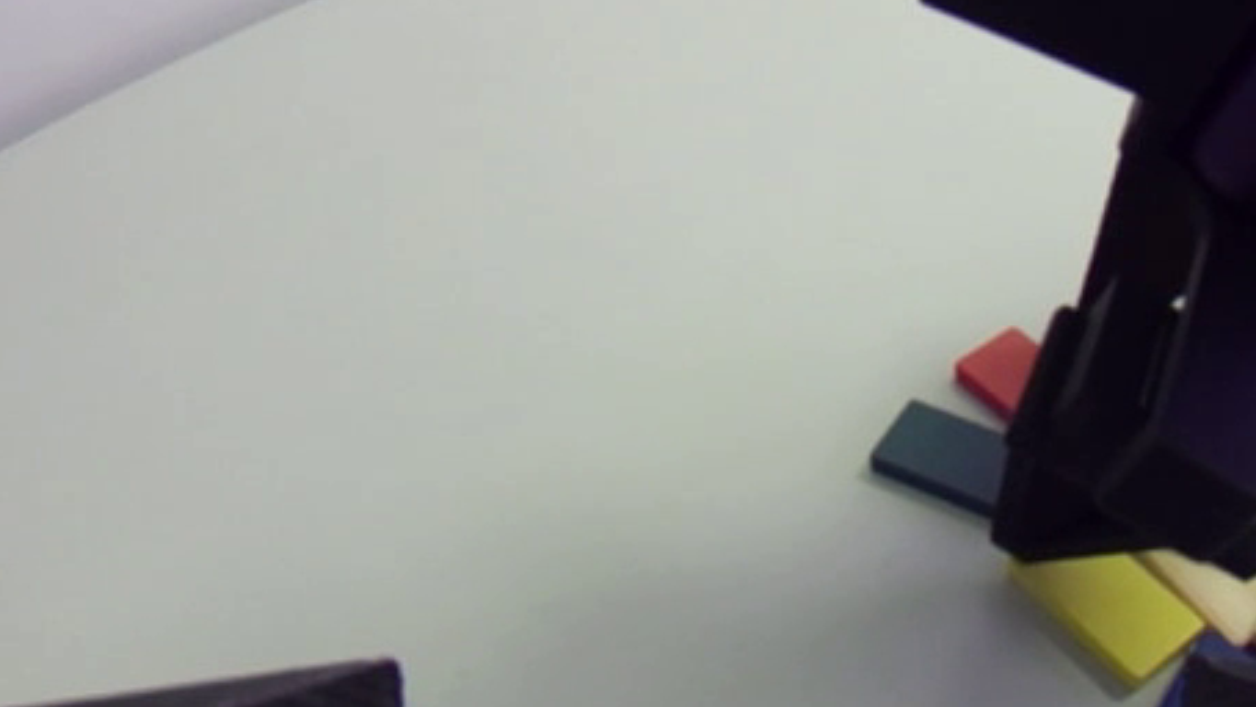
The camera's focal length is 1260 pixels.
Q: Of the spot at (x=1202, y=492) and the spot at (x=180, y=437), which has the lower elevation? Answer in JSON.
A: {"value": "spot at (x=180, y=437)"}
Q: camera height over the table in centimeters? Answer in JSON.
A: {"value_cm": 23.5}
